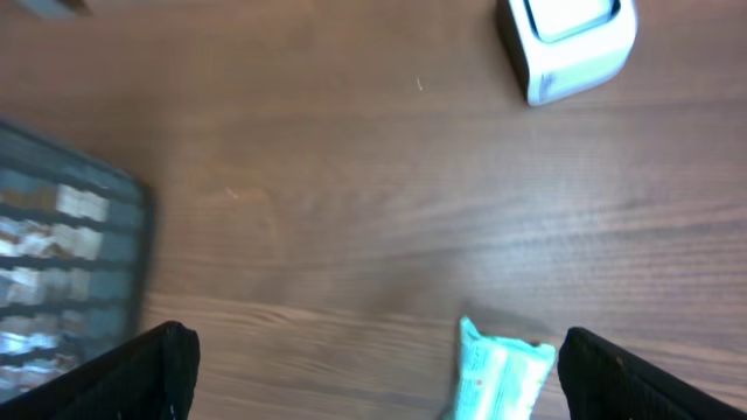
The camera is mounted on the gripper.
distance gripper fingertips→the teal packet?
260 millimetres

